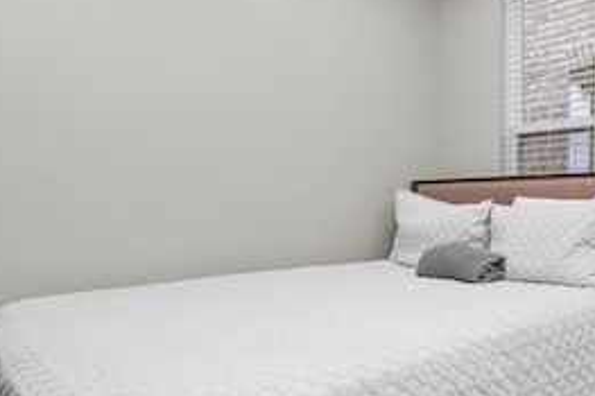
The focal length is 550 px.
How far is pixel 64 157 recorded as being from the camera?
95.9 inches

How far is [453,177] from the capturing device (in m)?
3.33

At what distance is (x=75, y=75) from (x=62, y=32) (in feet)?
0.53

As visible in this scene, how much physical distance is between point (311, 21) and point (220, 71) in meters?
0.60

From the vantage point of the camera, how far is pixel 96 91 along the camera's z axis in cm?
250

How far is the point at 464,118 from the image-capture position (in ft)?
10.7

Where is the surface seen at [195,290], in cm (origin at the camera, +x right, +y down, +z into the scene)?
(-34, 35, 223)

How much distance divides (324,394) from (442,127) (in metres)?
2.67

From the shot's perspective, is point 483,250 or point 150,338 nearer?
point 150,338

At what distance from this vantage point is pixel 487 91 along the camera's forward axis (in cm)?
312

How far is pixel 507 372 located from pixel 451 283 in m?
0.79

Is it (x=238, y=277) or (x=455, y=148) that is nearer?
(x=238, y=277)

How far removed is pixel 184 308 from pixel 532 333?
3.54ft

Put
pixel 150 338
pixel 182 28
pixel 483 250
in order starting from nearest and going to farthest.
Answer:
pixel 150 338 < pixel 483 250 < pixel 182 28

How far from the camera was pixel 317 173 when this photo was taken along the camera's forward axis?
3.02 meters

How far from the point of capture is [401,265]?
2.78m

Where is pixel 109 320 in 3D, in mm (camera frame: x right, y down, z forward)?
(-489, 350, 1755)

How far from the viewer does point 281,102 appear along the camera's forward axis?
2.92 meters

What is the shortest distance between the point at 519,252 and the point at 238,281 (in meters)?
1.17

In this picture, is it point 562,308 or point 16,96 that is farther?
point 16,96

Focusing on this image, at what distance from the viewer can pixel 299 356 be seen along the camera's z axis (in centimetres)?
121

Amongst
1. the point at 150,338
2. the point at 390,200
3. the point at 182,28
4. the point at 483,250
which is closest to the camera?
the point at 150,338

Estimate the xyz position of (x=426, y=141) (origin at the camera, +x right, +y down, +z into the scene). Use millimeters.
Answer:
(847, -362, 3444)
